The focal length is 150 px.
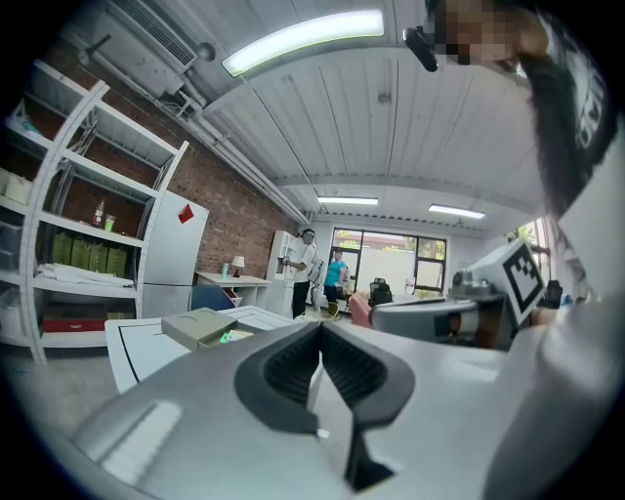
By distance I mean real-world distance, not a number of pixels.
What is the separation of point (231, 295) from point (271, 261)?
163.4cm

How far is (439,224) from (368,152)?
379.1cm

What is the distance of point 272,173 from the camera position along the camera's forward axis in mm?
2905

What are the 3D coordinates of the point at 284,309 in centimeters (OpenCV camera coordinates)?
(-69.4, 133.3, 312.6)

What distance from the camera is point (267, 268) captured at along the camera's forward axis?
349.7 centimetres

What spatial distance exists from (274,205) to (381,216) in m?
3.17

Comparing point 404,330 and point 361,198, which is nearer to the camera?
point 404,330

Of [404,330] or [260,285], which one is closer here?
[404,330]

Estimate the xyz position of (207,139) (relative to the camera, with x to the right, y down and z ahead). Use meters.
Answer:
(-1.432, -1.468, 1.413)

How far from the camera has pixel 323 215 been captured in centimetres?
479.1

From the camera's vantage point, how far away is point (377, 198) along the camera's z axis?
2.61 meters

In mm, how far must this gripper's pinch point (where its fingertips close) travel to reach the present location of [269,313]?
883

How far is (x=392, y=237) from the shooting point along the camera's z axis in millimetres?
4598

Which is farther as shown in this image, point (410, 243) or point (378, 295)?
point (410, 243)

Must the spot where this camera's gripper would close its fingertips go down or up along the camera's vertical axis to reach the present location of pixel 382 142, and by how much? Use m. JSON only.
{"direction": "up", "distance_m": 1.592}

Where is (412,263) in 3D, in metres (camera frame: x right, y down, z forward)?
(3.171, 0.442, 4.313)

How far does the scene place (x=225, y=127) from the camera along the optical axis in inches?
65.62

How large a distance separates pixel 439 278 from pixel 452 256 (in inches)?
33.35

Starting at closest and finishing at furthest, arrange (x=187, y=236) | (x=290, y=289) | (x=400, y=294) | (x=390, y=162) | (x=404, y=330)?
(x=404, y=330)
(x=187, y=236)
(x=390, y=162)
(x=290, y=289)
(x=400, y=294)

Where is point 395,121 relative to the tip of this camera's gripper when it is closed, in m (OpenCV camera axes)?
(0.966, -1.632, 1.227)

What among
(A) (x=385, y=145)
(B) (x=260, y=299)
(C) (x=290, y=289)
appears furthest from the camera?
(C) (x=290, y=289)

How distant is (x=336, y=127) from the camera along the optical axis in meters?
1.64

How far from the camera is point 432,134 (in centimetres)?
131.6

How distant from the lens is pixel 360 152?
79.81 inches

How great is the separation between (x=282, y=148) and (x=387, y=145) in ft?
5.43

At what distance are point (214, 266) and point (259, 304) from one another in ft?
3.52

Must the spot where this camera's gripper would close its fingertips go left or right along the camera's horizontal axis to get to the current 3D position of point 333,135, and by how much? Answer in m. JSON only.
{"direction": "right", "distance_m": 0.246}
